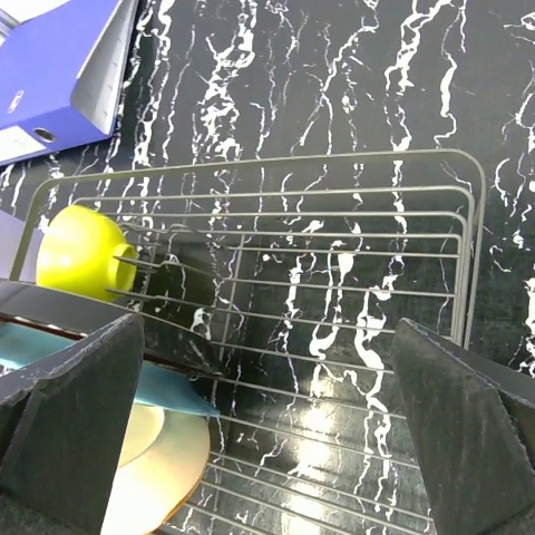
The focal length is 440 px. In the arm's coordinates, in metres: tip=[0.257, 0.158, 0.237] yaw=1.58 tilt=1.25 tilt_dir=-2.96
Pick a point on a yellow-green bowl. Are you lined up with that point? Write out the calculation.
Yellow-green bowl: pixel (80, 251)
Where the gripper would land if lowered straight down: (404, 381)
Error right in the image: about -0.245 m
Error up in the image: about 0.116 m
Image right, in the arm's axes = (cos(yaw), sin(yaw)) = (cos(1.58), sin(1.58)) = (-0.009, 1.000)
Image up, in the arm's axes = (-sin(yaw), cos(yaw)) = (-1.000, -0.009)
Move = error right * image right + error up * image up = -0.245 * (-0.009, 1.000) + 0.116 * (-1.000, -0.009) = (-0.114, -0.246) m
Goal = tip + move = (0.257, 0.158) + (-0.114, -0.246) = (0.143, -0.088) m
Length of the move = sqrt((-0.114)^2 + (-0.246)^2) = 0.271 m
Lined up (within 0.02 m)? 0.271 >= 0.02, so no
